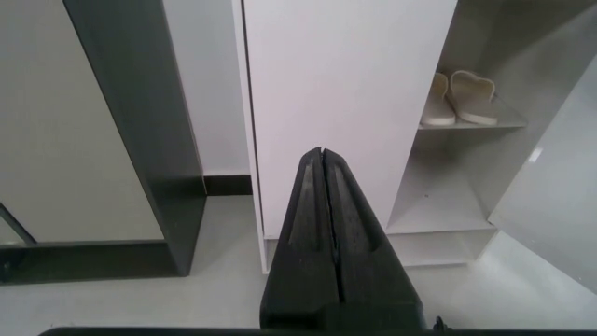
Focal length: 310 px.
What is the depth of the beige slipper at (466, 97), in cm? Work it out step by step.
Real size ≈ 7.7 cm
Edges: (448, 97), (492, 97)
Size in pixels = 492 - 448 = 44 px
Depth = focal length × real size / size in pixels = 310 × 7.7 / 44 = 54.2 cm
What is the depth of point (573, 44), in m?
0.40
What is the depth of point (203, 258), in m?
0.64
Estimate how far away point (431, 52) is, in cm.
34.0
